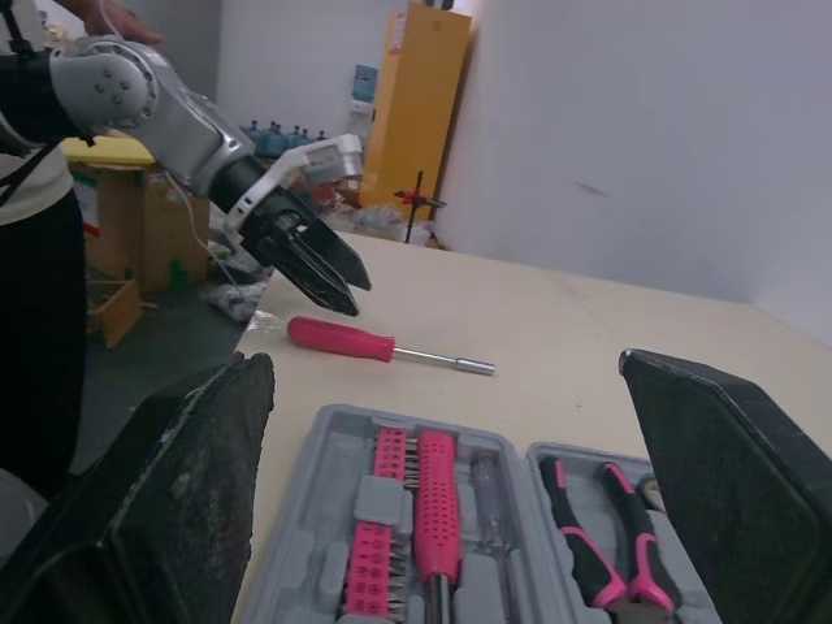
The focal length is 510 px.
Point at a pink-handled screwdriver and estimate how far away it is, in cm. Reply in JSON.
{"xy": [307, 332], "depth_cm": 39.4}
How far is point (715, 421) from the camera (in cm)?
7.1
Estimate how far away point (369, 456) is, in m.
0.281
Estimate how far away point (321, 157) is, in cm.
37.3
